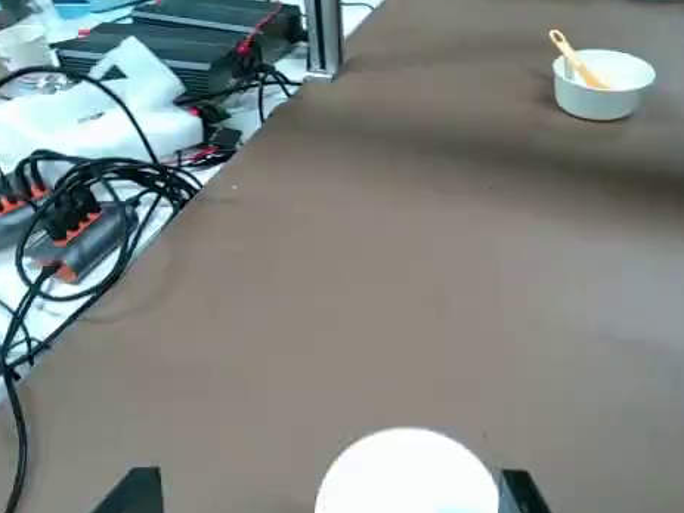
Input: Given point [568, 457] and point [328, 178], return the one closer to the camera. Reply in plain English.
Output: Point [568, 457] is the nearer one.
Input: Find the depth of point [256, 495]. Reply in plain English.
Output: Depth: 14.3 in.
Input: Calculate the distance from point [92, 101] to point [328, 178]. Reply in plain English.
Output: 11.2 in
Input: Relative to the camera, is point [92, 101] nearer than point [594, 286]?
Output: No.
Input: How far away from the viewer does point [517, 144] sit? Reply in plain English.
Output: Point [517, 144] sits about 26.4 in away.
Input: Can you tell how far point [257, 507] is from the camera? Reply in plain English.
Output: Its depth is about 14.0 in.
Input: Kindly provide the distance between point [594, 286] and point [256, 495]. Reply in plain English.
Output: 12.9 in or so.
